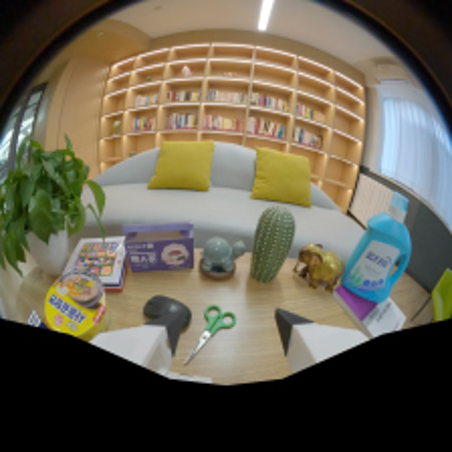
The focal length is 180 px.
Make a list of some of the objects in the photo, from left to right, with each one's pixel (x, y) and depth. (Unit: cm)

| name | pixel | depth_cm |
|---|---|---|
| white book | [105, 259] | 36.8 |
| purple box | [148, 247] | 36.4 |
| black computer mouse | [156, 307] | 27.9 |
| yellow pillow | [180, 164] | 106.4 |
| green scissors | [214, 325] | 28.8 |
| teal turtle figurine | [218, 255] | 37.6 |
| gray sofa | [227, 210] | 85.1 |
| green cactus | [273, 235] | 33.0 |
| yellow pillow | [279, 176] | 106.1 |
| gold elephant figurine | [321, 267] | 35.8 |

